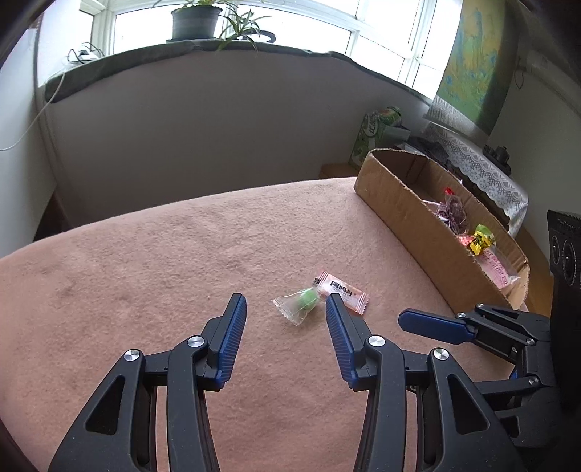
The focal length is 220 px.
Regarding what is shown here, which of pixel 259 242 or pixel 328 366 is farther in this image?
pixel 259 242

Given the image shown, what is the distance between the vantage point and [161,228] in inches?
7.56

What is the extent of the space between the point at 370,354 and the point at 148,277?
0.167 m

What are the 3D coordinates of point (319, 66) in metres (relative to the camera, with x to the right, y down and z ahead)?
(0.103, -0.543, 0.532)

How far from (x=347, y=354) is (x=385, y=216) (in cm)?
21.3

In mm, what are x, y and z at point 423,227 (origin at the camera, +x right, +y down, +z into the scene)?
(141, -15, 198)

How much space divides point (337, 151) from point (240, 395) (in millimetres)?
903

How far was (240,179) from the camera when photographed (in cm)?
73.7

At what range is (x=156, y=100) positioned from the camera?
41.1 cm

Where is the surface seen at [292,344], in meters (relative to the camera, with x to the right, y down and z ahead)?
(0.004, 0.073, 0.146)

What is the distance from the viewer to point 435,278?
0.655 ft

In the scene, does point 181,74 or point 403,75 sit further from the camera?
point 403,75

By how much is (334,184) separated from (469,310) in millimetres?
232

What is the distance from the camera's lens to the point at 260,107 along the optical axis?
572 mm

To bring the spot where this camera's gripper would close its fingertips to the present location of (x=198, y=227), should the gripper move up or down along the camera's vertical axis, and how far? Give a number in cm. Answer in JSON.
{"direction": "up", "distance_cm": 4.8}

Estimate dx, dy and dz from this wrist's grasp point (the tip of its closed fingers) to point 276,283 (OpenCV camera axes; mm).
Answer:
(-8, -1, 48)

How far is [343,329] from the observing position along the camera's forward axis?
8.8 centimetres

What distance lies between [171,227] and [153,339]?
110 mm

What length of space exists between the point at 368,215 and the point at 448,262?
116 millimetres

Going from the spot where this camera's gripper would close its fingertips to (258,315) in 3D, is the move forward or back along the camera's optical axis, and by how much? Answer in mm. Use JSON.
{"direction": "forward", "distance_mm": 27}

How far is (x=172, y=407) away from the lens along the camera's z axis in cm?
4.4

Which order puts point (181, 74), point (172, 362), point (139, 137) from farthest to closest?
point (139, 137) > point (181, 74) > point (172, 362)

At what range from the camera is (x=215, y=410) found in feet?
0.345

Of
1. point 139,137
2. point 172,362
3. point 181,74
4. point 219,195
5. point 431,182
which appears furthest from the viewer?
point 139,137

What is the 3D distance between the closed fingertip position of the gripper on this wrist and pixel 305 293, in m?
0.034

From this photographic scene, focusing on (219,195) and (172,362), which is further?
(219,195)

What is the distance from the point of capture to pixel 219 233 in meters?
0.201
